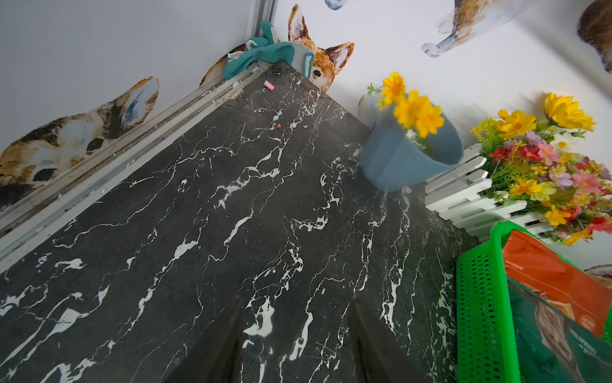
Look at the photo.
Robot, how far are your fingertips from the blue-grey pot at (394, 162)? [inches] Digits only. 12.0
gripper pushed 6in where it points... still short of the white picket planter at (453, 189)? Yep.
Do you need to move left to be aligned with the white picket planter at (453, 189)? Nope.
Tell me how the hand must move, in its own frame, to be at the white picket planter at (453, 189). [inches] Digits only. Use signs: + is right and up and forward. (11.2, -3.7, 11.3)
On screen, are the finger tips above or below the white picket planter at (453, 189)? Below.
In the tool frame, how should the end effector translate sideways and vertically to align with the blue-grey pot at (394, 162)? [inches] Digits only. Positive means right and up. (6.0, -1.4)
